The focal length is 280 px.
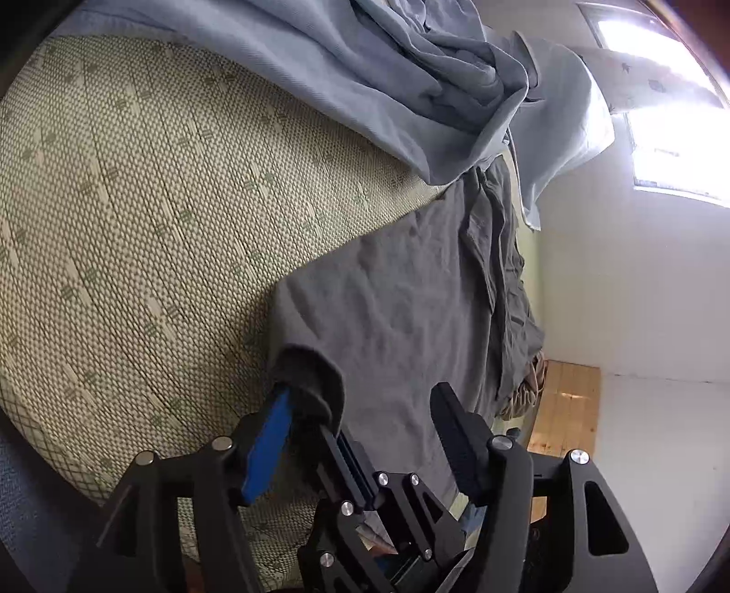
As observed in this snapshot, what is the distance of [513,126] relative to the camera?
0.60 m

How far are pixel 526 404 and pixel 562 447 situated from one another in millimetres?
897

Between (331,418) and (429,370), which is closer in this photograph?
(331,418)

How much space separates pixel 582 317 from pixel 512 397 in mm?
1140

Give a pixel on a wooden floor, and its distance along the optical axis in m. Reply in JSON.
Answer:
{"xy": [565, 410], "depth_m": 1.194}

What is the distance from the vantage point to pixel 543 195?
103.6cm

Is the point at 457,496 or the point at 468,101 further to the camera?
the point at 457,496

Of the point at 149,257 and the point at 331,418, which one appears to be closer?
the point at 149,257

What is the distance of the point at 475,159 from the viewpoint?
19.4 cm

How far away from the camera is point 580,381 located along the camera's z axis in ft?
4.23

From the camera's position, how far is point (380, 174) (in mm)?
182

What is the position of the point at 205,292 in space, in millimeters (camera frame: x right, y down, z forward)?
(-64, -10, 104)

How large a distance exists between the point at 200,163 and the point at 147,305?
0.206 ft

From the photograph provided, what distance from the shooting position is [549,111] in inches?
22.74

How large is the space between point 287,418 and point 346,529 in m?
0.06

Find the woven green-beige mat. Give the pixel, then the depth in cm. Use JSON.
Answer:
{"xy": [159, 220], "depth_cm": 8.4}

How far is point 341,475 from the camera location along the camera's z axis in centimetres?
11.8

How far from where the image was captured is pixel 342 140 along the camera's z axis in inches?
5.96

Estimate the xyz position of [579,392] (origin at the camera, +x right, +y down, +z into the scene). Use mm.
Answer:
(1293, 445, 1237)

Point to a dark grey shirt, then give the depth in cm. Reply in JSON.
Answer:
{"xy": [401, 292], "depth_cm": 20.7}
